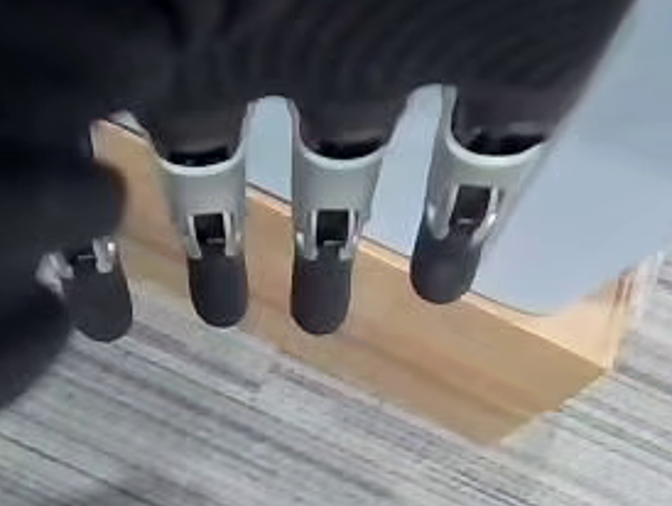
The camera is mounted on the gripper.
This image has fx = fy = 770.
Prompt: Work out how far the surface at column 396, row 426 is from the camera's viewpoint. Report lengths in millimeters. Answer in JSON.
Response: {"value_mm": 684}

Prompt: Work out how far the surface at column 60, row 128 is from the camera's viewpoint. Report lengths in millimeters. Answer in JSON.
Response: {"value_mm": 65}

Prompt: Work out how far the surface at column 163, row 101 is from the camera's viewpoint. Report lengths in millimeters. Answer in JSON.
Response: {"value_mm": 91}

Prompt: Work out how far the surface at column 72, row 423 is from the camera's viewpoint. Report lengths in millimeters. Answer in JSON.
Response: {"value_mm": 592}

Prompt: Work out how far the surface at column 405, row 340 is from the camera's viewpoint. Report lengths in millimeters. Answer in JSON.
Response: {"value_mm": 619}

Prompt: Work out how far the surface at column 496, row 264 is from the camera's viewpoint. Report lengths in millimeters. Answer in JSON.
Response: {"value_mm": 529}

